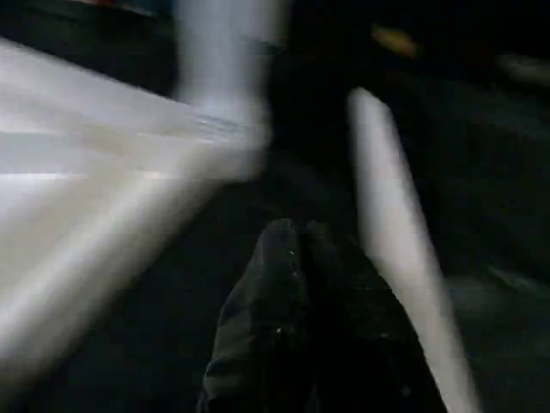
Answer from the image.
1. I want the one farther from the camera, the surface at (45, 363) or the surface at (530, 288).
I'd go with the surface at (530, 288).
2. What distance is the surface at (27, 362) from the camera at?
15.5 cm.
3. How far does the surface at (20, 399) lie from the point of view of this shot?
The surface at (20, 399) sits about 14.4 cm away.
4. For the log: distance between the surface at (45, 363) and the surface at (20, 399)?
Roughly 1.6 cm.
